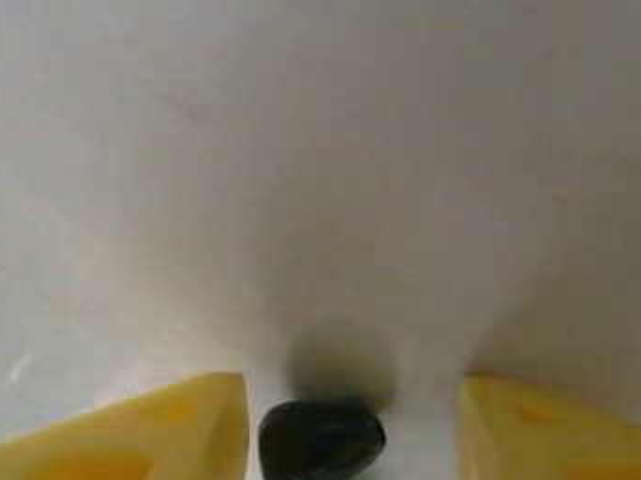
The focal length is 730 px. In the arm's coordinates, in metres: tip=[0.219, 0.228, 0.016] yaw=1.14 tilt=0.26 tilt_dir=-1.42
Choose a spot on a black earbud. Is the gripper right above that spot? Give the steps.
Black earbud: at (313, 458)
Where the gripper would land: (352, 407)
Gap right in the image ≈ -0.004 m
Gap up in the image ≈ -0.003 m
Image right, in the arm's axes = (cos(yaw), sin(yaw)) = (cos(1.14), sin(1.14)) = (0.418, 0.909)
Image up, in the arm's axes = (-sin(yaw), cos(yaw)) = (-0.909, 0.418)
Move = gap right × image right + gap up × image up = -0.004 × (0.418, 0.909) + (-0.003) × (-0.909, 0.418) = (0.001, -0.005) m
Target = tip + move = (0.219, 0.228) + (0.001, -0.005) = (0.220, 0.223) m
Length of the move = √(0.001² + (-0.005)²) = 0.005 m
Lined up (within 0.02 m)? 0.005 < 0.02, so yes
